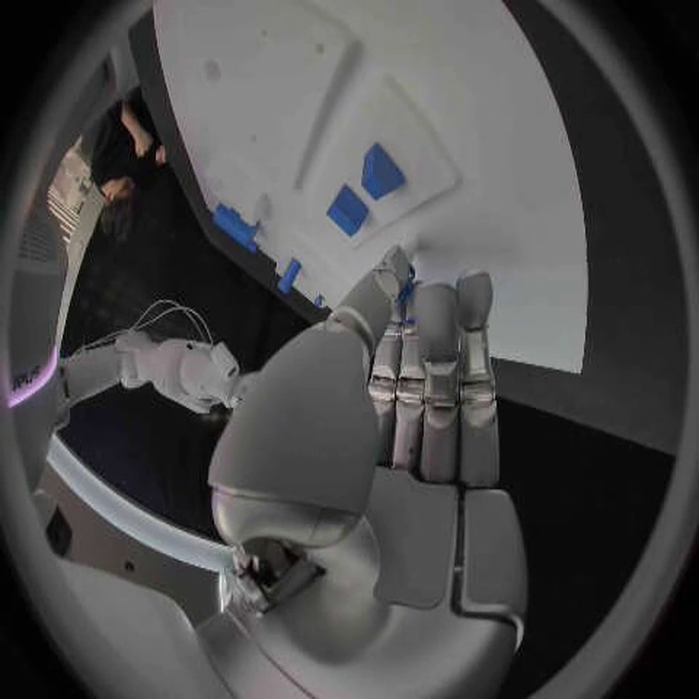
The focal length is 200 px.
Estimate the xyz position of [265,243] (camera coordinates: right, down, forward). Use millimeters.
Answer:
(-139, -136, 286)

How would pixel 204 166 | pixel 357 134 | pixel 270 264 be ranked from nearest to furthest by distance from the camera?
1. pixel 357 134
2. pixel 204 166
3. pixel 270 264

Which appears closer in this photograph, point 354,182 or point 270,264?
point 354,182

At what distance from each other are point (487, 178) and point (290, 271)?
218 millimetres

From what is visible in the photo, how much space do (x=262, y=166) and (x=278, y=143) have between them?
0.040 meters

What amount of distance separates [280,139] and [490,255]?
14.6 centimetres

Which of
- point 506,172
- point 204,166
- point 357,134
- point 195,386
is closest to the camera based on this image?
point 506,172

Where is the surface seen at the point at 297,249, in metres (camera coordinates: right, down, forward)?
(-0.064, -0.094, 0.219)

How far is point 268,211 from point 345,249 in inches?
4.11

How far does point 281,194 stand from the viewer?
0.157 metres

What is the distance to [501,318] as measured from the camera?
0.439 ft

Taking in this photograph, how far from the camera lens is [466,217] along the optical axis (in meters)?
0.091

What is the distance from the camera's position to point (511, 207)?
7.0 centimetres

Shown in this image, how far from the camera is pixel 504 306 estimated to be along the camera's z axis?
0.404 feet

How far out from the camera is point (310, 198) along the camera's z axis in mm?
143

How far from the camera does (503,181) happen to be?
0.206ft

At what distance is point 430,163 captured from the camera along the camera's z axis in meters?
0.072

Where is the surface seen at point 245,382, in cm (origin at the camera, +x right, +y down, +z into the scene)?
(-21.0, 5.3, 35.7)

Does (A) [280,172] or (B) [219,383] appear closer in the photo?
(A) [280,172]

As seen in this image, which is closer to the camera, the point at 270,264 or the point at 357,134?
the point at 357,134

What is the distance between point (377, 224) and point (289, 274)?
0.145 m

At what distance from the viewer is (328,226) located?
0.535 ft
